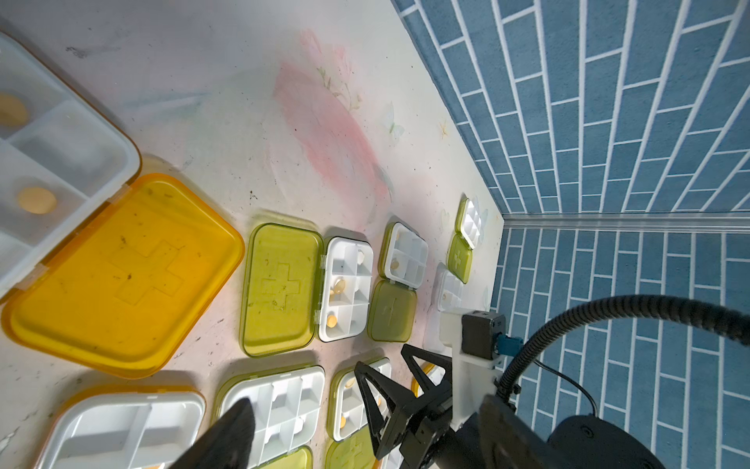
how much left or right till im lined up with the orange lid located at 121,276
(A) right 14 cm
(B) left 14 cm
(B)
Along the gripper's pointing direction, how far is the fingertip plane from the orange lid located at 121,276?
(A) 3 cm
(B) 6 cm
(C) 12 cm
(B)
